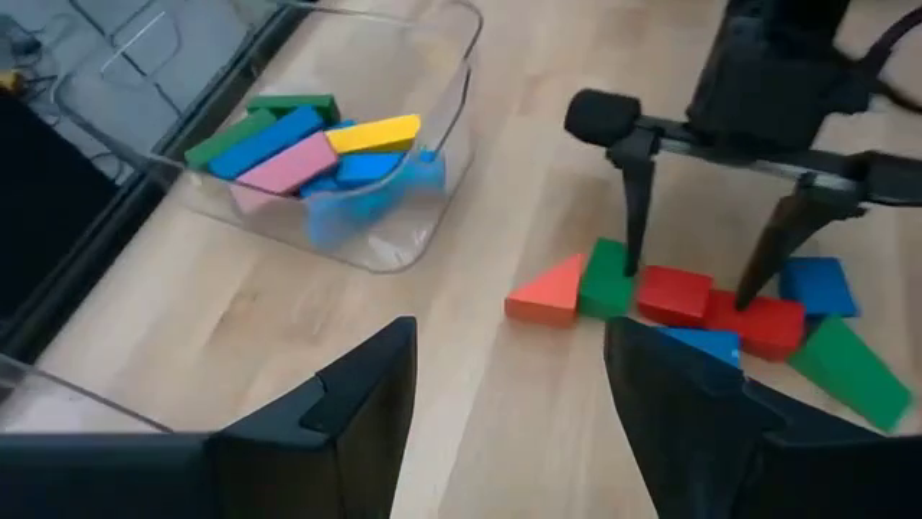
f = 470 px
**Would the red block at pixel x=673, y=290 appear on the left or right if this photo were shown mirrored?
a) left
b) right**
a)

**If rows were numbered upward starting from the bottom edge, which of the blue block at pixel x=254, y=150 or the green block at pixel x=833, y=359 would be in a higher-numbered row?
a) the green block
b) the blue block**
b)

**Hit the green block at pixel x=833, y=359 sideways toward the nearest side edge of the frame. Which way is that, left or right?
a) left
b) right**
b)

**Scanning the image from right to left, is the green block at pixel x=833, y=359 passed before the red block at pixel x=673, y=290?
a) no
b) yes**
b)

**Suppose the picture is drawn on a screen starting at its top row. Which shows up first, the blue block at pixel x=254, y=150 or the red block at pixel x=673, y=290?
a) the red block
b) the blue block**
b)

